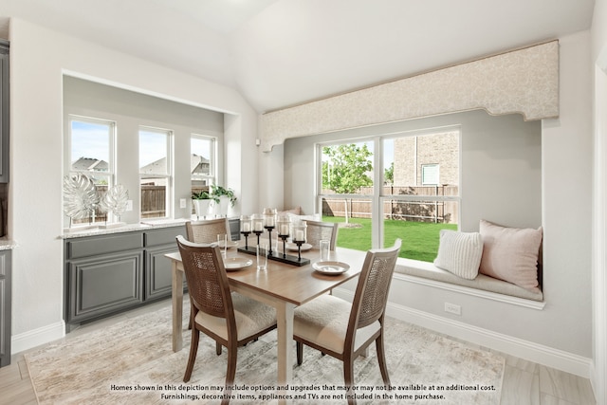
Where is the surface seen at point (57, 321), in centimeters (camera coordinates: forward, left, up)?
(255, 223, -108)

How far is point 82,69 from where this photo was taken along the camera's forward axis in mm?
2693

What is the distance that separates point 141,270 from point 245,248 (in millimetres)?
1449

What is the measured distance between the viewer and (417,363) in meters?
2.21

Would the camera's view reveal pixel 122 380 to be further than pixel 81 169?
No

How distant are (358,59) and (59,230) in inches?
131

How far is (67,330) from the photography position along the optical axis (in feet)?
8.69

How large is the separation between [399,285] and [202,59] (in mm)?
3506

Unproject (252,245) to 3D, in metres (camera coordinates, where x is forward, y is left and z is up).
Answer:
(2.73, 0.49, -0.41)

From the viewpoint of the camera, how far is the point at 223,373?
2066 mm

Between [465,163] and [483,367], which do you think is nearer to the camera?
[483,367]

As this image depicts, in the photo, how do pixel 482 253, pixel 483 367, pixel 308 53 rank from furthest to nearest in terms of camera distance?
pixel 308 53 > pixel 482 253 > pixel 483 367

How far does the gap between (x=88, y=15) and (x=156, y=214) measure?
225 centimetres

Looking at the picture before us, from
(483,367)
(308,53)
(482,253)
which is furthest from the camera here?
(308,53)

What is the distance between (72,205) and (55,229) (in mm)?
364

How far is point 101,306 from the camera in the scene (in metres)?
2.82

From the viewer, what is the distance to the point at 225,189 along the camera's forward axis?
437cm

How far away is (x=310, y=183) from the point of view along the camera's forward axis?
4340mm

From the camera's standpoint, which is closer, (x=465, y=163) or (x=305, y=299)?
(x=305, y=299)

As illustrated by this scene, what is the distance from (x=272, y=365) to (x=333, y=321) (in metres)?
0.75

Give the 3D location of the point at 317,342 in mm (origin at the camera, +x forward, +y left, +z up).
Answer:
(1698, -83, -847)

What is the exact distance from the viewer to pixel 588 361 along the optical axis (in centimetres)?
205

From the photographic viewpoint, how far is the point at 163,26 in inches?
116
